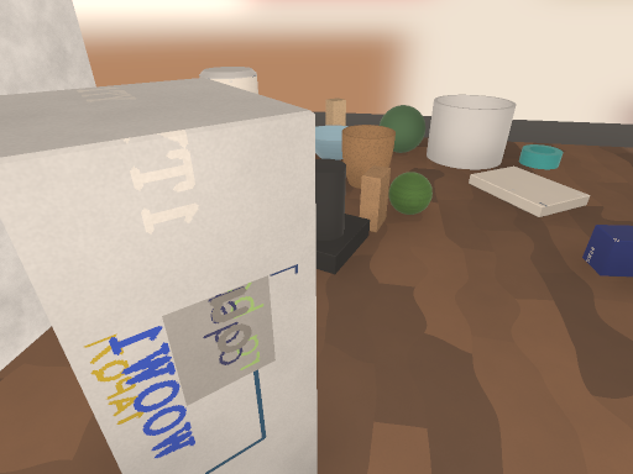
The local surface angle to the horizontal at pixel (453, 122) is 90°.
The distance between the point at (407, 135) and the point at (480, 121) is 94 mm.
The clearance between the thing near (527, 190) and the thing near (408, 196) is 92 mm.
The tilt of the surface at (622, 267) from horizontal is 90°.
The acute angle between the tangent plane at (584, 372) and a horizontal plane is 0°.
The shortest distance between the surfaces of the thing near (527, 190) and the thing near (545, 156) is 47 mm.
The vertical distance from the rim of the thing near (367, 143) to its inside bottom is 55 mm.
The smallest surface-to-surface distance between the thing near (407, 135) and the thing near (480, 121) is 6 mm.
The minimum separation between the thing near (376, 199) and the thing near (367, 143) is 59 mm.
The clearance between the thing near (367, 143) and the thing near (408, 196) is 40 mm.
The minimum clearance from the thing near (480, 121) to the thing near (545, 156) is 23 mm.
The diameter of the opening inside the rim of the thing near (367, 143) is 57 mm.
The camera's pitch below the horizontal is 30°.
